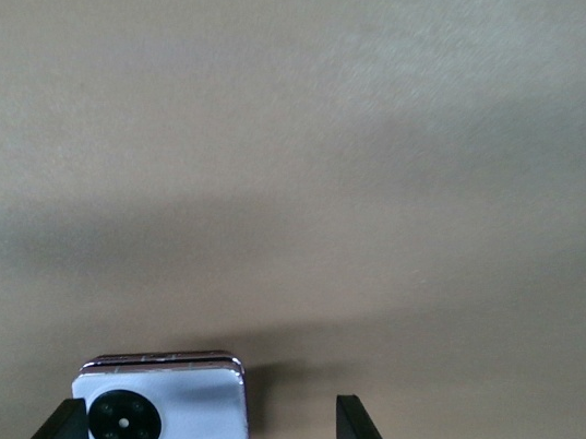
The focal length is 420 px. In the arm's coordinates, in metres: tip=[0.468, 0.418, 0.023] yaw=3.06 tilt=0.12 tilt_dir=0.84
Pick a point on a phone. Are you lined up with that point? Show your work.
Phone: at (167, 435)
Going straight down, the gripper lands at: (215, 394)
Gap right in the image ≈ -0.020 m
Gap up in the image ≈ -0.020 m
Image right, in the arm's axes = (cos(yaw), sin(yaw)) = (cos(3.06), sin(3.06)) = (-0.997, 0.082)
Image up, in the arm's axes = (-sin(yaw), cos(yaw)) = (-0.082, -0.997)
Move = gap right × image right + gap up × image up = -0.020 × (-0.997, 0.082) + (-0.020) × (-0.082, -0.997) = (0.022, 0.018) m
Target = tip + move = (0.468, 0.418) + (0.022, 0.018) = (0.490, 0.436) m
Length of the move = √(0.022² + 0.018²) = 0.028 m
Lined up (within 0.02 m)? 0.028 ≥ 0.02, so no
